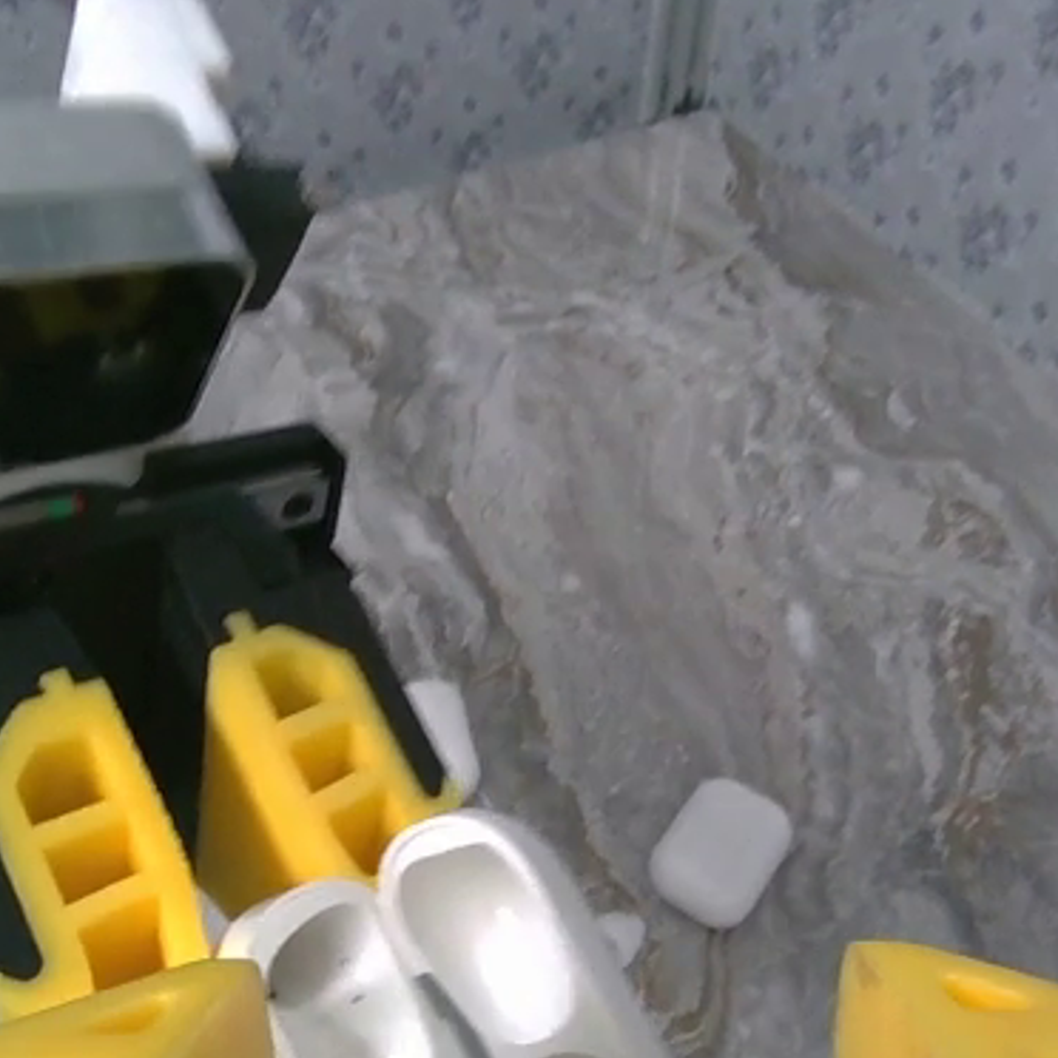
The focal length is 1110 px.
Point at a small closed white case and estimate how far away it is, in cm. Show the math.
Location: (718, 848)
Opposite edges: (681, 911), (758, 795)
Size in pixels = √((758 − 681)² + (911 − 795)²) = 139 px
Real size ≈ 5.7 cm
Distance = focal length × real size ÷ size in pixels = 1110 × 5.7 ÷ 139 = 45.5 cm
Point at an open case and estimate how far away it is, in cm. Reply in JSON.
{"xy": [482, 994], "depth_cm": 13.3}
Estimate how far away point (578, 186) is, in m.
0.785
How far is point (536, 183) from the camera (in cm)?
78.5
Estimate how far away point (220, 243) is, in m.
0.123
